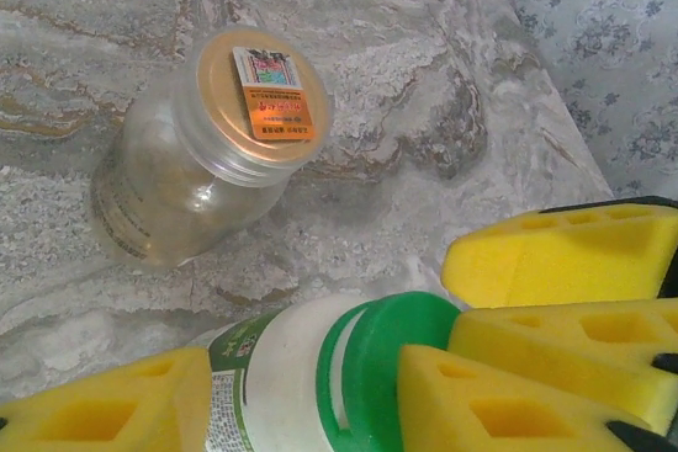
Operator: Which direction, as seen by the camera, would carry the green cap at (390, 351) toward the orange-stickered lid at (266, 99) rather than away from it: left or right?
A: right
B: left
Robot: B: left
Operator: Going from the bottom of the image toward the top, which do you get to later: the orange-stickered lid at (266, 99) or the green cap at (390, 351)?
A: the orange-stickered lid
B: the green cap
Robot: A: the orange-stickered lid
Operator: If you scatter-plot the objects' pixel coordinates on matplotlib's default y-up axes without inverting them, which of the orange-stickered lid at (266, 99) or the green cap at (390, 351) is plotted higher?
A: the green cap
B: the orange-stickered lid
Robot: A: the green cap
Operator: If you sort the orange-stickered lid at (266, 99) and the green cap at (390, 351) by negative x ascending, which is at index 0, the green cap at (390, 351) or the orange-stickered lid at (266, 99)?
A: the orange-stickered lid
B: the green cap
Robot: B: the green cap
